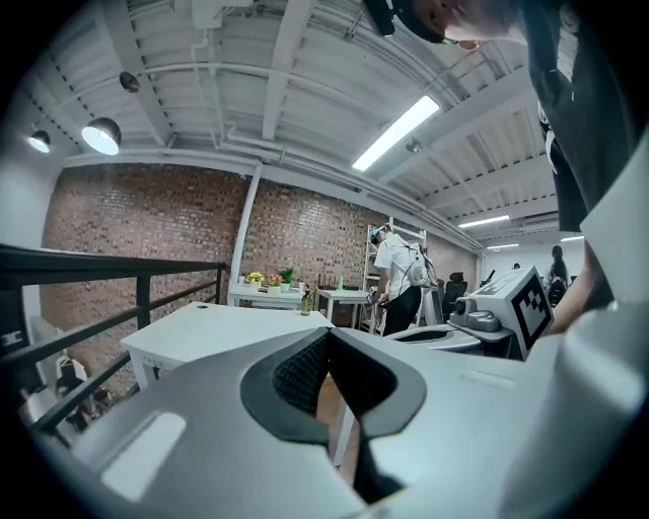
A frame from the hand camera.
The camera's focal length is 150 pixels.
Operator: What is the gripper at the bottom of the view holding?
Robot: Nothing, it's empty.
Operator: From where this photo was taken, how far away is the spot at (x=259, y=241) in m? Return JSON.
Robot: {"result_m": 1.99}
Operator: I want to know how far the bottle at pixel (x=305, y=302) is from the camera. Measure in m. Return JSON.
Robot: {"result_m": 0.84}
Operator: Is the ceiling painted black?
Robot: No, it's white.
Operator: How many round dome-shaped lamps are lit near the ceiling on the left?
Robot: There are two lit dome-shaped lamps.
